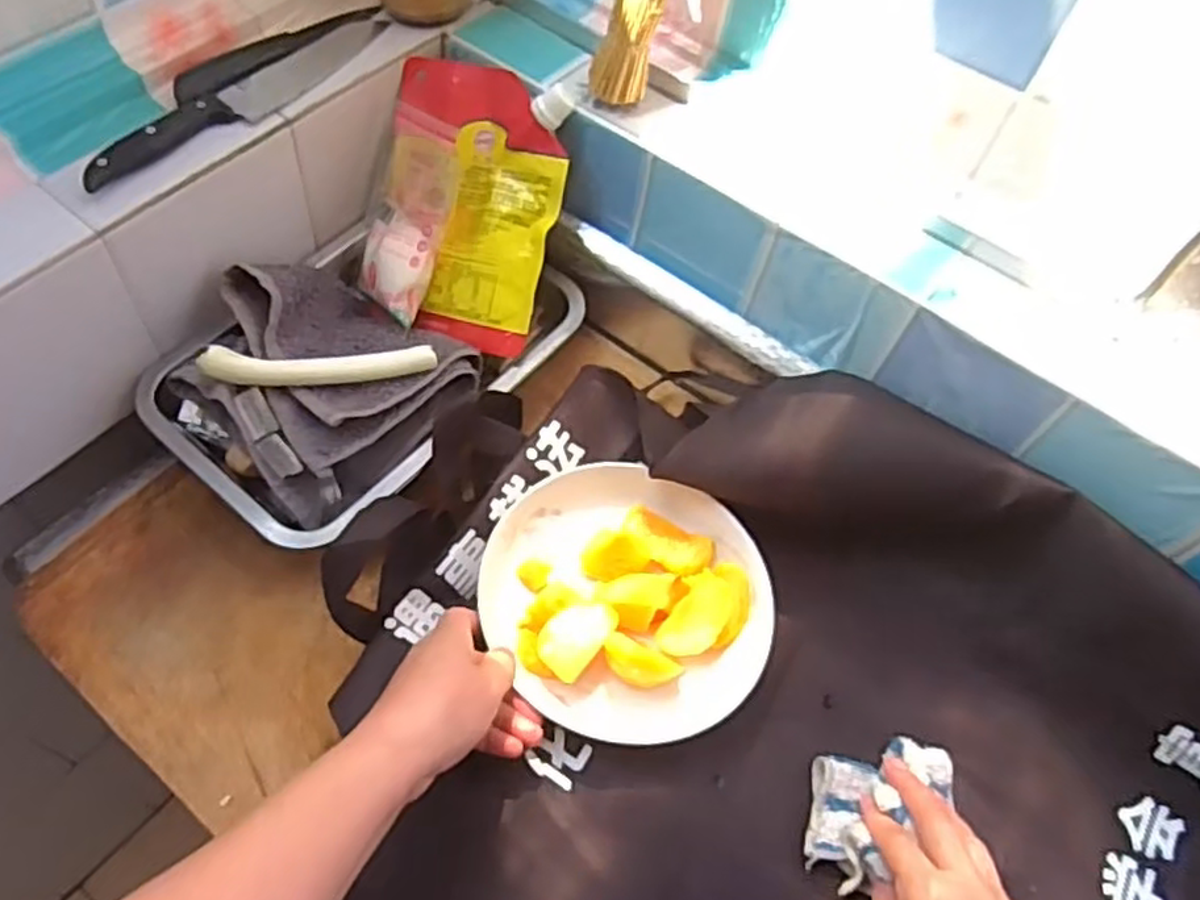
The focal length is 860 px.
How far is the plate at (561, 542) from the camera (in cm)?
55.1
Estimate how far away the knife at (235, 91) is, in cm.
58.2
